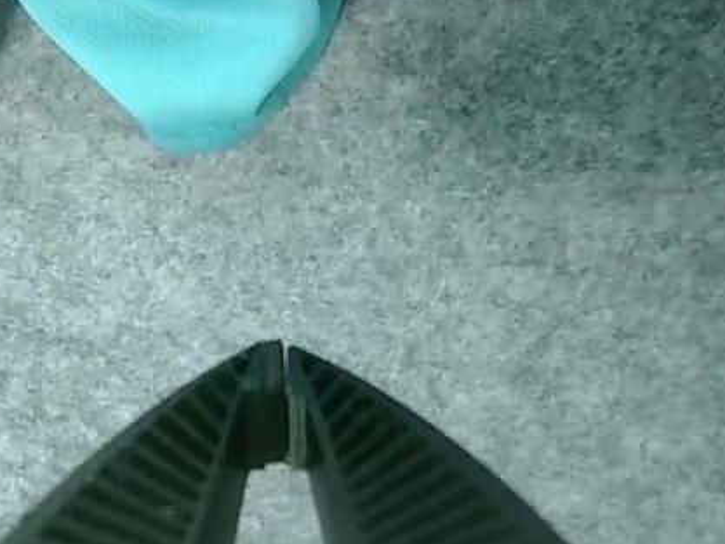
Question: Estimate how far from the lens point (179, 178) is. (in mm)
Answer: Approx. 195mm

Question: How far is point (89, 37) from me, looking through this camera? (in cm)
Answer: Approx. 15.8cm

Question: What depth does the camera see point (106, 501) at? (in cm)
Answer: Approx. 9.4cm

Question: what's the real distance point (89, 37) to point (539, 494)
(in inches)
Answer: Approx. 6.4in

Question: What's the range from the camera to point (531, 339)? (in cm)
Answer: Approx. 20.6cm

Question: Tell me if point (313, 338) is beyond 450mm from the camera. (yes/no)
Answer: No

